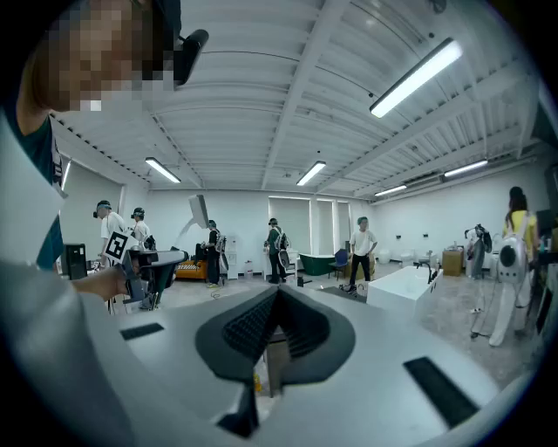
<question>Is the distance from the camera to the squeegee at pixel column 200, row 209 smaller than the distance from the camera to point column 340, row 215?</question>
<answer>Yep.</answer>
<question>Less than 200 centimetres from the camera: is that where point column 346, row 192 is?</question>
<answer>Nope.</answer>
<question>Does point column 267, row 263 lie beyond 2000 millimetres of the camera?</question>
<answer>Yep.</answer>
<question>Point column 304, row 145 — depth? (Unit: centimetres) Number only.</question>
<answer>213.7</answer>
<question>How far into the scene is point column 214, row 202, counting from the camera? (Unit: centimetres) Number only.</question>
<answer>385.7</answer>
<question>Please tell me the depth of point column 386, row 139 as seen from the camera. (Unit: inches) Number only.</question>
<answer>65.9</answer>
